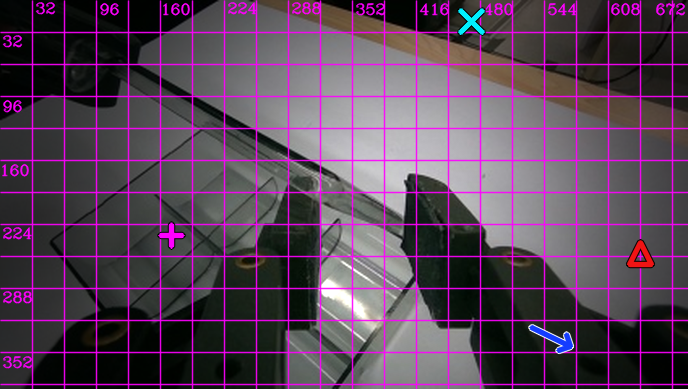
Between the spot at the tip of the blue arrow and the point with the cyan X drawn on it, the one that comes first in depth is the spot at the tip of the blue arrow.
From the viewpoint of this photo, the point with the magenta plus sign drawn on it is 25.0 cm away.
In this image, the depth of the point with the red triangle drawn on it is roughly 20.9 cm.
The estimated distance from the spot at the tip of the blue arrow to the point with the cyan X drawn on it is 186.0 cm.
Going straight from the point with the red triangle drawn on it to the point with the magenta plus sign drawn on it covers 30.2 cm.
